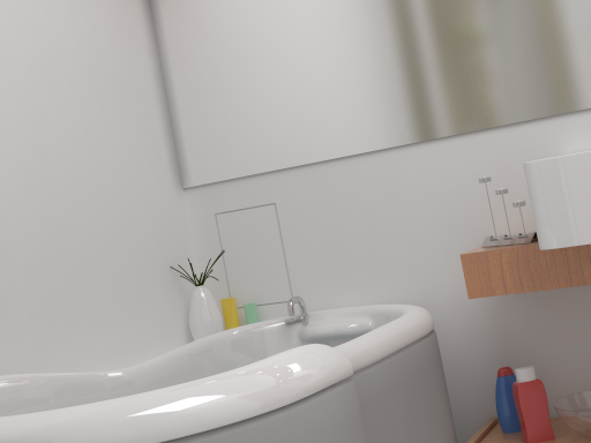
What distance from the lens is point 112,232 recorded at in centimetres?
317

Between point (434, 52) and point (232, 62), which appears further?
point (232, 62)

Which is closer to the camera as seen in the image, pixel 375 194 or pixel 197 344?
pixel 197 344

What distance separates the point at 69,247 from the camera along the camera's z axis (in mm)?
2963

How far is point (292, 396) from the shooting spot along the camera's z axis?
72.4 inches

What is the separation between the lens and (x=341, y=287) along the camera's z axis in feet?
11.1

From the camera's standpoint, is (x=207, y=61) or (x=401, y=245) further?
(x=207, y=61)

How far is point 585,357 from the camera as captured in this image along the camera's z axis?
10.1 ft

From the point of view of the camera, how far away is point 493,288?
9.24 feet

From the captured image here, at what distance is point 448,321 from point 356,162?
0.57 metres

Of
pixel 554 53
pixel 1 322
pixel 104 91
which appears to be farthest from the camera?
pixel 104 91

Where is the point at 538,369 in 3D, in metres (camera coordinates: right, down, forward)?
(0.71, 0.44, 3.15)

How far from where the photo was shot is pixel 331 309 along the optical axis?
10.9 feet

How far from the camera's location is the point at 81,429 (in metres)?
1.67

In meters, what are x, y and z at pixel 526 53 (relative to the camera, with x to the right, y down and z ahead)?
(0.68, -0.50, 3.06)

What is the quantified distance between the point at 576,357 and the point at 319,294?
82cm

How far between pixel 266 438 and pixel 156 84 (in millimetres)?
1994

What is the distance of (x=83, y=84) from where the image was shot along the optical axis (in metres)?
3.14

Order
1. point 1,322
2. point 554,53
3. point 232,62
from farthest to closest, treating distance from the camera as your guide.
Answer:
point 232,62 > point 554,53 > point 1,322

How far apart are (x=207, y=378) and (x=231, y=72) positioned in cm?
185

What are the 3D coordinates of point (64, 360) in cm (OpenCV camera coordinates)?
(-65, 39, 287)

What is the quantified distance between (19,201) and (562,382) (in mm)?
1663

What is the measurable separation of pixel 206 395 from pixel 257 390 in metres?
0.10
